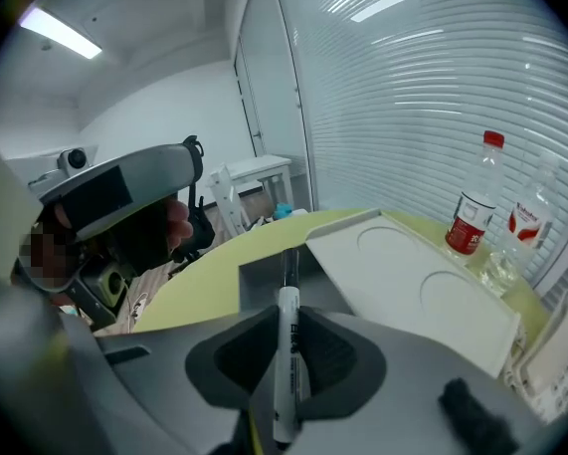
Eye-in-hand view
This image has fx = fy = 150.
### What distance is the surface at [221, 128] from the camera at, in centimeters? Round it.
217

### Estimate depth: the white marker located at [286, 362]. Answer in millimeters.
80

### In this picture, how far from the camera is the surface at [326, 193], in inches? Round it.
35

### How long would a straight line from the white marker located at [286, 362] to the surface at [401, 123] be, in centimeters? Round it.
58

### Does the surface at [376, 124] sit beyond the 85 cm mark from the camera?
Nope.

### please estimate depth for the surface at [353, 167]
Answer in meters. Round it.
0.60

